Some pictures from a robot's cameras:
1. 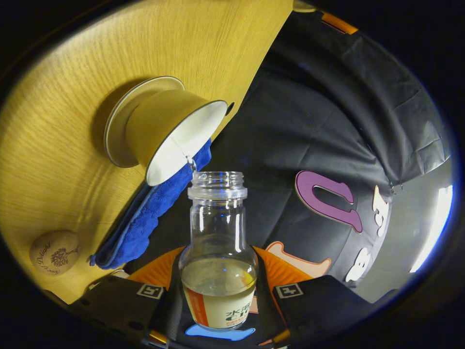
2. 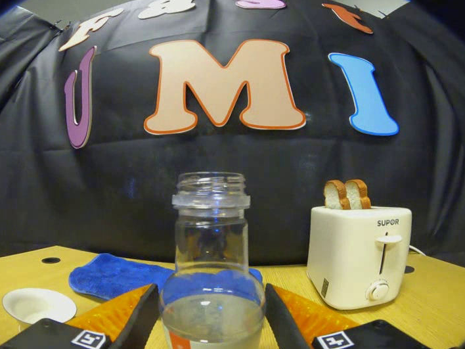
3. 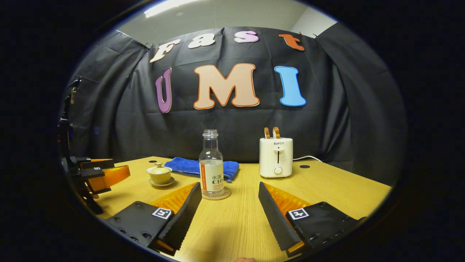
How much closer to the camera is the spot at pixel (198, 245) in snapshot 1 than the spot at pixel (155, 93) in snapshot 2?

39.5 cm.

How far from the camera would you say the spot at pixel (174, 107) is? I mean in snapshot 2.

48.4 cm.

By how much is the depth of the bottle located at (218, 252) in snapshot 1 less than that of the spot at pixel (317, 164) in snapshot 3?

42.3 cm.

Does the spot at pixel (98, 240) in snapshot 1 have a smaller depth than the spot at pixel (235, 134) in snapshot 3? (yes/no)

Yes.

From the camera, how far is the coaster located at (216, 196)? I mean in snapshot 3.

29.3 cm.

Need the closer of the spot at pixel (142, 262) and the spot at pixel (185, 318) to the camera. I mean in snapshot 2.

The spot at pixel (185, 318).

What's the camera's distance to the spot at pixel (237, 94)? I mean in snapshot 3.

66.8 cm.

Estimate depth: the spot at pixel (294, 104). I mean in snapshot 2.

48.5 cm.

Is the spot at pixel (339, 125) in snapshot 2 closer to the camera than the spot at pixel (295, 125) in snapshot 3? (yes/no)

Yes.

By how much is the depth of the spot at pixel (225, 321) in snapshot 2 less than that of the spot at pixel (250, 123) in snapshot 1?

46.3 cm.

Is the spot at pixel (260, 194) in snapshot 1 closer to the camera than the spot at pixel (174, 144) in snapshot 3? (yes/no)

Yes.

